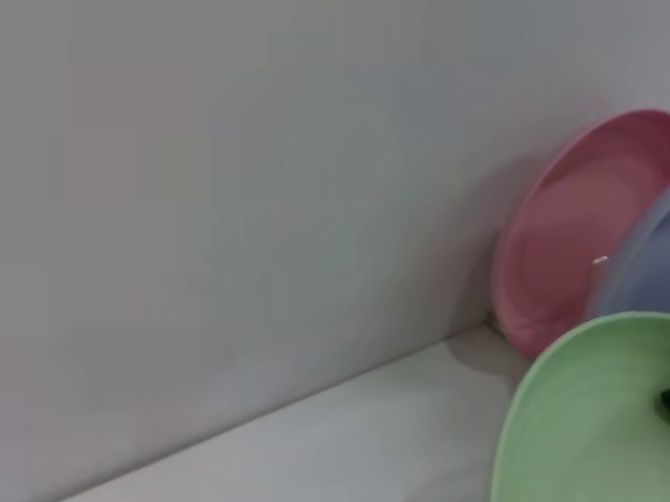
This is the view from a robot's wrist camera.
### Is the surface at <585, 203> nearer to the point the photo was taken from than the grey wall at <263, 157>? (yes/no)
no

